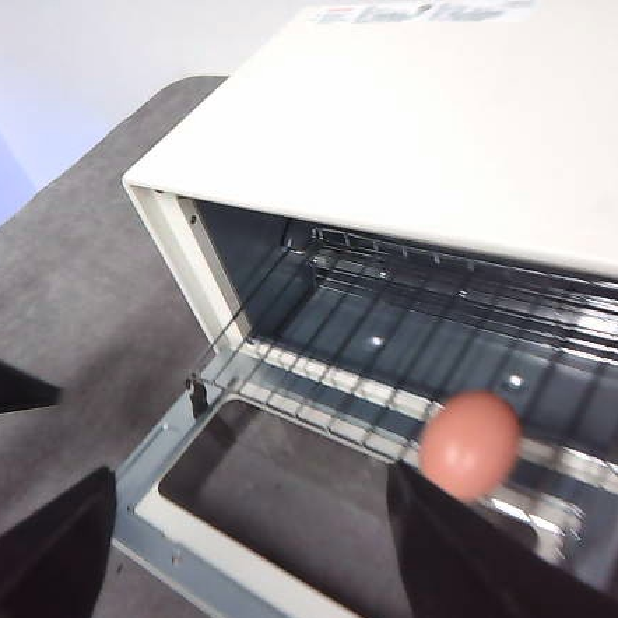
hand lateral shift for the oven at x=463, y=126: Right by 10.0 cm.
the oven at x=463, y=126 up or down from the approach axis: Up.
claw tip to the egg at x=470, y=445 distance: 23.1 cm.
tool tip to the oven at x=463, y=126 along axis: 20.9 cm.
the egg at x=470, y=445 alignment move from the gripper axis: Right by 11.2 cm, down by 9.8 cm.
